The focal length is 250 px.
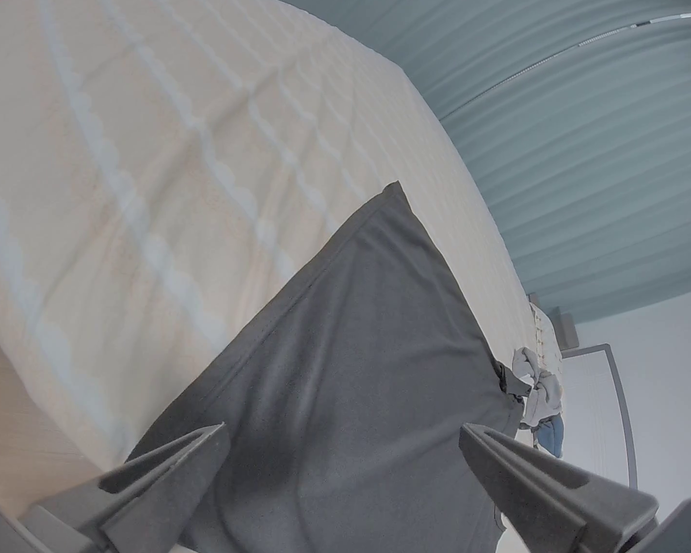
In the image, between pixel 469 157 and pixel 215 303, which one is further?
pixel 469 157

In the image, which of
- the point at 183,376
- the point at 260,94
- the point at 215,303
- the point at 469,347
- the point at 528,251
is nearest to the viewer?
the point at 183,376

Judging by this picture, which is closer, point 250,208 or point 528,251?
point 250,208

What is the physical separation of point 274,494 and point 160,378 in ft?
0.310

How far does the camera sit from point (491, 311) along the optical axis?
21.69 inches

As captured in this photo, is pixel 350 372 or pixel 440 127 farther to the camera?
pixel 440 127

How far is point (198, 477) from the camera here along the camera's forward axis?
0.060 meters

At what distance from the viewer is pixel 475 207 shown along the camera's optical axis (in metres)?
0.855

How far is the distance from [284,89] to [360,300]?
269mm

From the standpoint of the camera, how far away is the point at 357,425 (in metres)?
0.170

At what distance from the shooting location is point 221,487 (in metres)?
0.098

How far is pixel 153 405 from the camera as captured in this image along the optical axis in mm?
96

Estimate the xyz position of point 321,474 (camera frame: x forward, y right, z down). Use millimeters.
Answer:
(136, -16, 130)

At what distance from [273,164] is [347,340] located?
0.540 feet

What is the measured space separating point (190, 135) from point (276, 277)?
12.8 centimetres

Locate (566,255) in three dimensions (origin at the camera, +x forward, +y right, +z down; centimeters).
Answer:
(136.2, 147.5, -18.1)

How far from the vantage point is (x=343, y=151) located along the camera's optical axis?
0.304 meters

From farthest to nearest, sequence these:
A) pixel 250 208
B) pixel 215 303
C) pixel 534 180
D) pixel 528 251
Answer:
pixel 528 251 > pixel 534 180 > pixel 250 208 > pixel 215 303

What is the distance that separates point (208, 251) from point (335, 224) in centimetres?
12.6

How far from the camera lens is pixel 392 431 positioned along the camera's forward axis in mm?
191

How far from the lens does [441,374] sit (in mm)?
274

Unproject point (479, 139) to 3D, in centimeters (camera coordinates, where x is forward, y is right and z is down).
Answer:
(130.9, 78.2, -82.3)

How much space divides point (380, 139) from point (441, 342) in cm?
34.1
